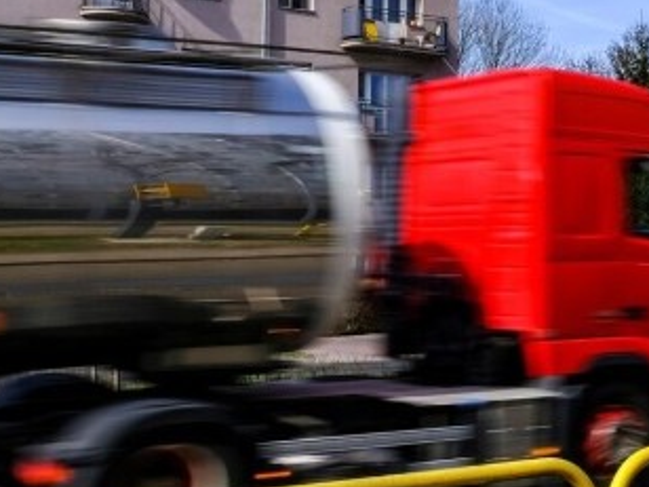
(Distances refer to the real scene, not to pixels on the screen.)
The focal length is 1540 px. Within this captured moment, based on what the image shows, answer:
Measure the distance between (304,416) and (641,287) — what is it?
2750 mm

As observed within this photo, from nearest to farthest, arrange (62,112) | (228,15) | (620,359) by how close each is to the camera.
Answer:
(62,112) < (620,359) < (228,15)

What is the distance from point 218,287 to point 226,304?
0.13 metres

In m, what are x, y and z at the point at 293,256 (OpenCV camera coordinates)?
(-0.18, 0.08, 9.58)

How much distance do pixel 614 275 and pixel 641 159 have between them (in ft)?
2.87

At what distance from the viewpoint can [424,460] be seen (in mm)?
10089

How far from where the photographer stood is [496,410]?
10211mm

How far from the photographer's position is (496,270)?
35.5 ft

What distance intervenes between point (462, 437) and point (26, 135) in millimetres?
3394

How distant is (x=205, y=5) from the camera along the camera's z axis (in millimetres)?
46481

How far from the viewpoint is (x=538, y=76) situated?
1064cm

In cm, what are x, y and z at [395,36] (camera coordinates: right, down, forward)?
(230, -670, 5021)

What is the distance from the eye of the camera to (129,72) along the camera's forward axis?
930 cm

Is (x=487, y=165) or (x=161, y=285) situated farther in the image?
(x=487, y=165)

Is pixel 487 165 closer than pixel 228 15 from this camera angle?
Yes

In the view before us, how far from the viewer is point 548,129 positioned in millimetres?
10564

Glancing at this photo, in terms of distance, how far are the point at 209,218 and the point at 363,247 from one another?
1.12 meters

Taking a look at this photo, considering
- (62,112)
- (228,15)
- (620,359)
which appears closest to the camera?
(62,112)

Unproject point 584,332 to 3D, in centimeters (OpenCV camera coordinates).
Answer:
(183, 63, 1078)

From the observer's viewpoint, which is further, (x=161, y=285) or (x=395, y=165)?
(x=395, y=165)

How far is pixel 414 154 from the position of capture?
1141cm

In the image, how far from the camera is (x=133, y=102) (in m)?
9.25

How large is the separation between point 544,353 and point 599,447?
2.68 feet
